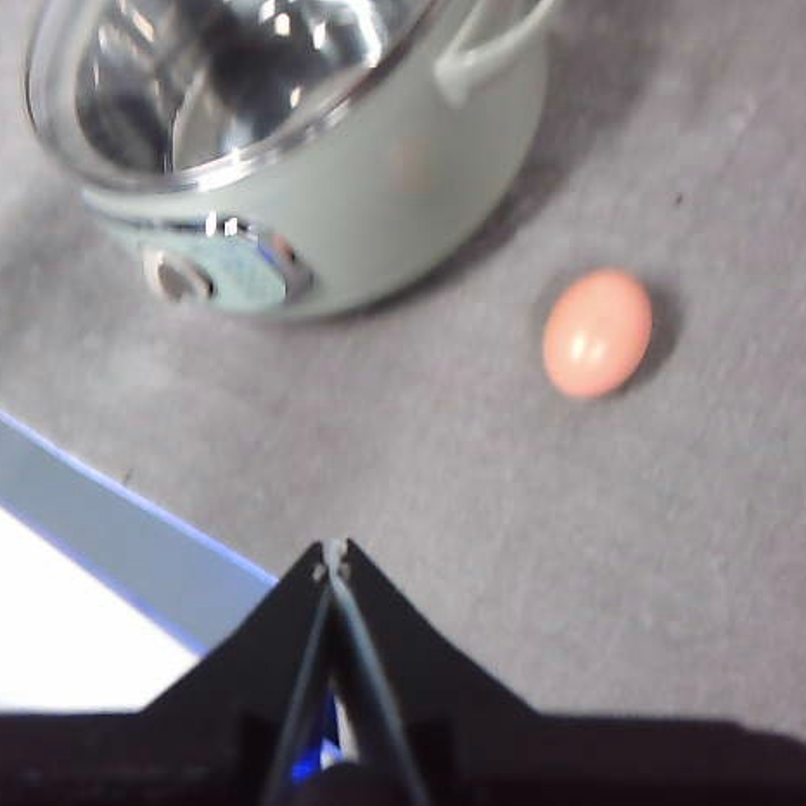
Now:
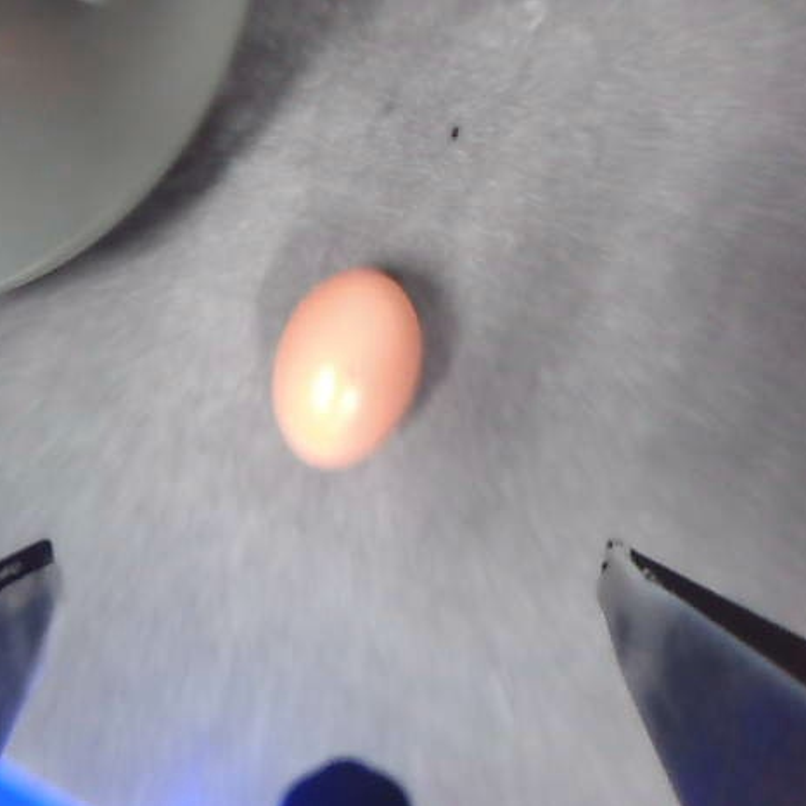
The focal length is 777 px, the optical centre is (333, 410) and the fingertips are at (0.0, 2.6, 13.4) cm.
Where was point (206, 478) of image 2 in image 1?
[490, 422]
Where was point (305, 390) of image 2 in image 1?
[564, 346]
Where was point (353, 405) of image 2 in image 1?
[599, 355]
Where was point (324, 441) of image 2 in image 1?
[577, 381]
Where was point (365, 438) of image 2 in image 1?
[608, 381]
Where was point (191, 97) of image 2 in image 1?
[491, 191]
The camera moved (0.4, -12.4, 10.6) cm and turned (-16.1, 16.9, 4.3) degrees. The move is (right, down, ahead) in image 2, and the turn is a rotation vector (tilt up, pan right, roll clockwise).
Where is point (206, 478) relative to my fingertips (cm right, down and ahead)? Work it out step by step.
Same point in image 1: (490, 422)
Lens distortion: small
With the camera's turn undone = (490, 422) rotated by (16.1, -16.9, -4.3) degrees = (251, 195)
Disparity in y = 195 - 478 = -283 px
Pixels from centre = 195 - 410 = -215 px
Depth = (focal length * move down - pixels from centre * move ahead) / disparity = (777 * (-12.4) - (-215) * 10.6) / (-283) = (-9634.8 - (-2279)) / (-283) = -7355.8 / (-283) = 26.0 cm
Right of the camera = (x - centre x) * depth / focal length = (206 - 333) * 26.0 / 777 = -4.2 cm
Down from the camera = (y - centre y) * depth / focal length = (478 - 410) * 26.0 / 777 = 2.3 cm
From the fingertips = (right, down, depth) - fingertips = (-4.2, 2.3, 26.0) - (0.0, 2.6, 13.4) = (-4.2, -0.3, 12.6) cm
Is that point where the fingertips would close? no
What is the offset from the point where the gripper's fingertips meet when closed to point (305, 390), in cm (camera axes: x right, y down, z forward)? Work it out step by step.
Same point in image 1: (564, 346)
Lens distortion: small
With the camera's turn undone = (564, 346) rotated by (16.1, -16.9, -4.3) degrees = (320, 112)
Disparity in y = 112 - 390 = -278 px
Pixels from centre = 112 - 410 = -298 px
Depth = (focal length * move down - pixels from centre * move ahead) / disparity = (777 * (-12.4) - (-298) * 10.6) / (-278) = (-9634.8 - (-3158.8)) / (-278) = -6476 / (-278) = 23.3 cm
Right of the camera = (x - centre x) * depth / focal length = (305 - 333) * 23.3 / 777 = -0.8 cm
Down from the camera = (y - centre y) * depth / focal length = (390 - 410) * 23.3 / 777 = -0.6 cm
From the fingertips = (right, down, depth) - fingertips = (-0.8, -0.6, 23.3) - (0.0, 2.6, 13.4) = (-0.8, -3.2, 9.9) cm
Is that point where the fingertips would close? no
